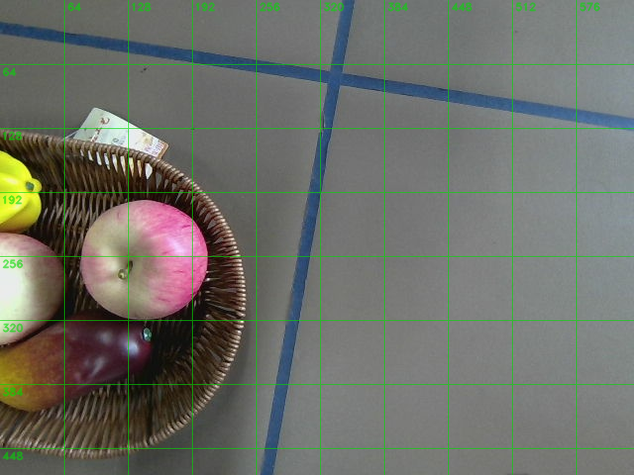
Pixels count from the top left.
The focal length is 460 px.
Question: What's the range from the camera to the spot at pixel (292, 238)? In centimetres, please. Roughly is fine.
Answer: About 37 centimeters.

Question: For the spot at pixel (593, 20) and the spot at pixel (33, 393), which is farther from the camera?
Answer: The spot at pixel (593, 20).

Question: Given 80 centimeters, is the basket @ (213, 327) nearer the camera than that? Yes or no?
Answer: Yes.

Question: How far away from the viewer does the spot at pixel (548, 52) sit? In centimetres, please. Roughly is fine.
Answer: About 37 centimeters.

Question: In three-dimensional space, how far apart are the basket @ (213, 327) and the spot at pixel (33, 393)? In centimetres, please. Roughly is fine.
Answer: About 13 centimeters.

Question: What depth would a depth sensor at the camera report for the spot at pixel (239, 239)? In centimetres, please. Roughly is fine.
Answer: About 38 centimeters.

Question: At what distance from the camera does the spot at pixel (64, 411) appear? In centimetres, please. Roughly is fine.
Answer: About 35 centimeters.

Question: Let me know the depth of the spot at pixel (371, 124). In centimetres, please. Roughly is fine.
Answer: About 37 centimeters.

